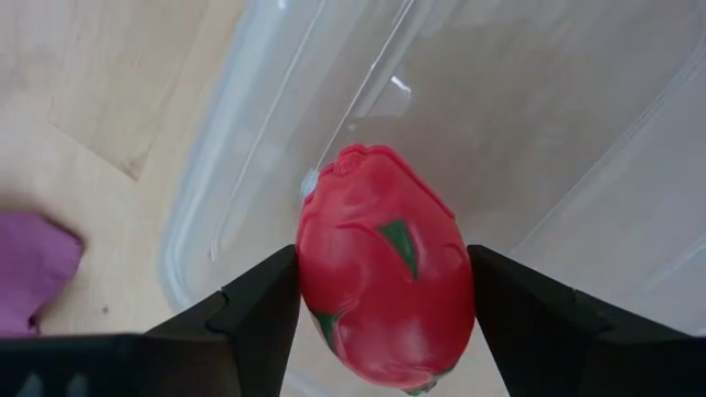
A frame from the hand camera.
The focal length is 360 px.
Work out how far the red fruit @ (384,292) is from the camera's viewpoint. Roughly is fine.
=> ~8 cm
I need the actual distance from the tub @ (530,120) to the red fruit @ (384,292), not the on-screen one. Roughly is fine.
=> ~8 cm
I want to know how far the tub @ (530,120) is from the camera. Roughly is fine.
=> ~12 cm
how far away is point (426,276) from the camera in this shot
Roughly is fine.
=> ~9 cm
I'd like the distance from the camera to point (357,159). Roughly is fine.
=> ~10 cm
